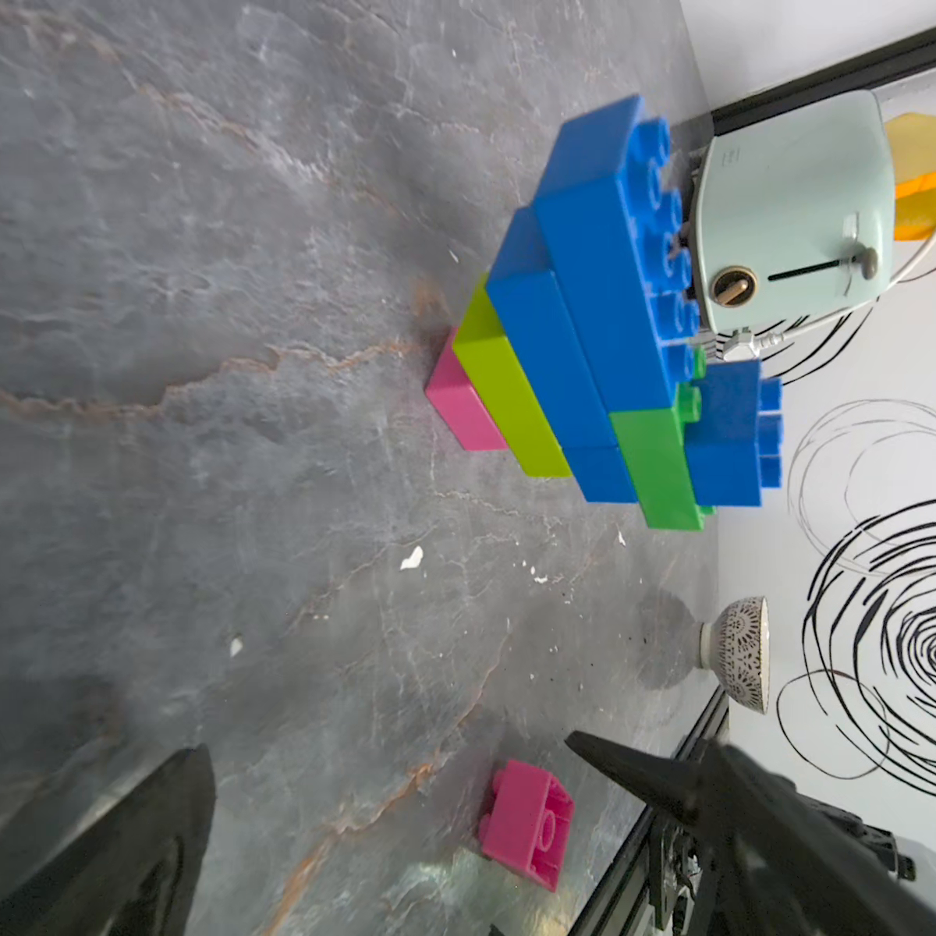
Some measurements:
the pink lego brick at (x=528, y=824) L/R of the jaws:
Right
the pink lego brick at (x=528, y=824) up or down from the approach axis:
Down
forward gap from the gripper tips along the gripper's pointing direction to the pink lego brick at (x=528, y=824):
54 millimetres
